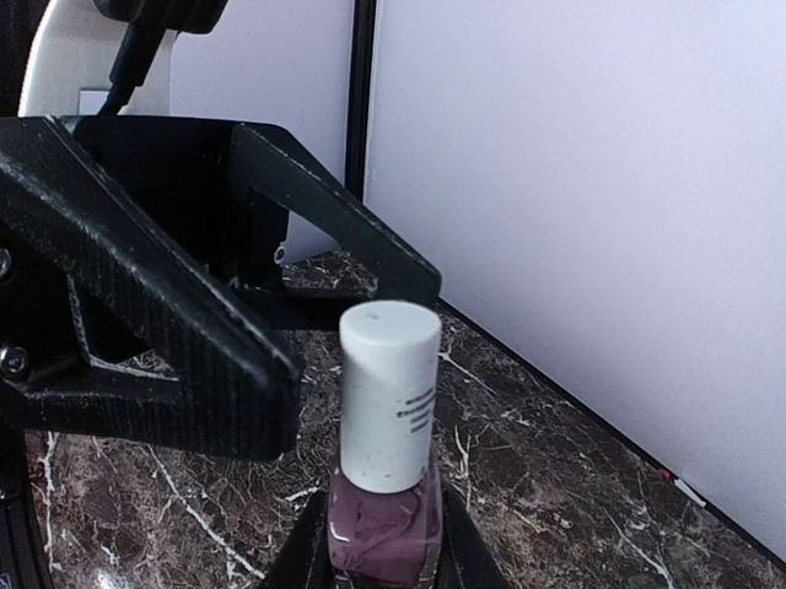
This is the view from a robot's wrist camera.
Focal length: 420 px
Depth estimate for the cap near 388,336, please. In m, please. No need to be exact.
approx. 0.06 meters
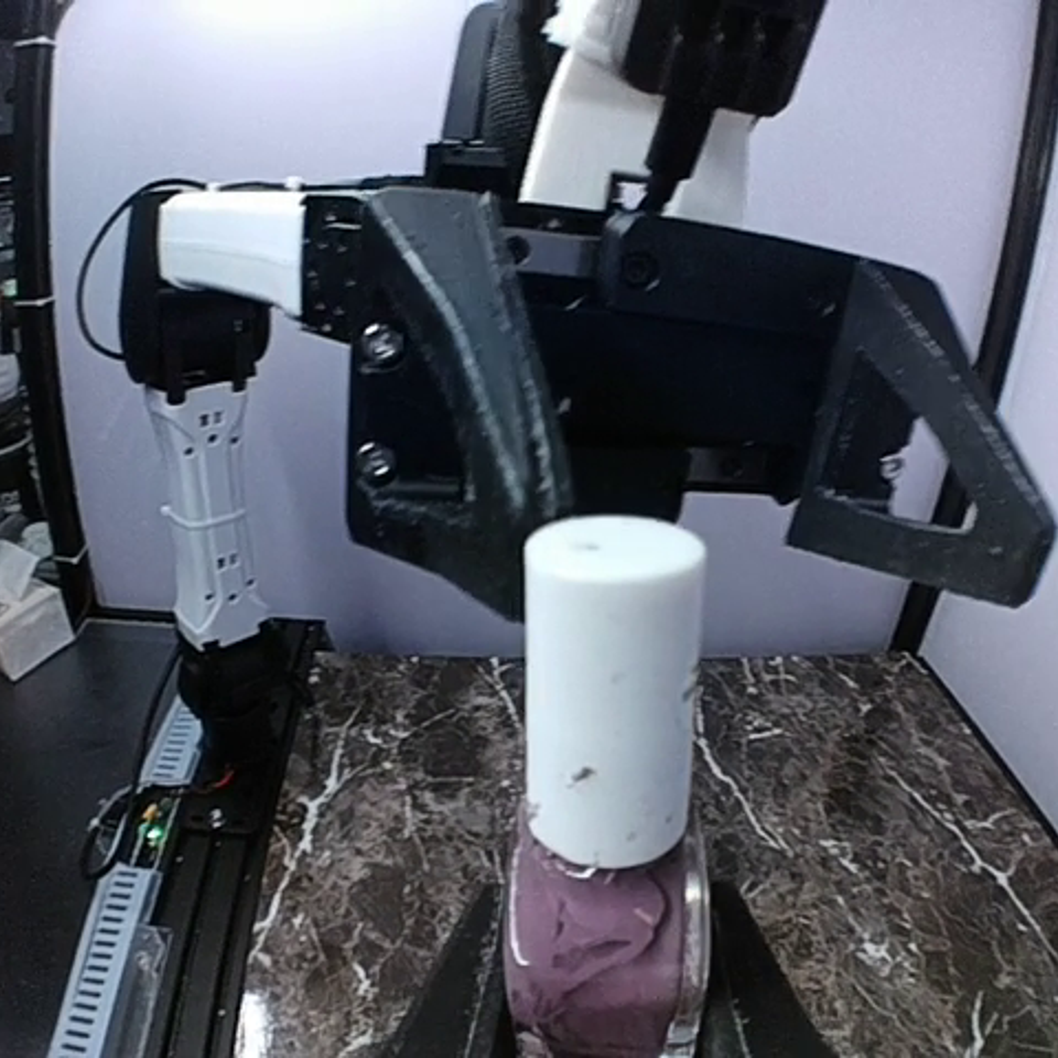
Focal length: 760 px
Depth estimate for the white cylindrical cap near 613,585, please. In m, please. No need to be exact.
approx. 0.06 meters
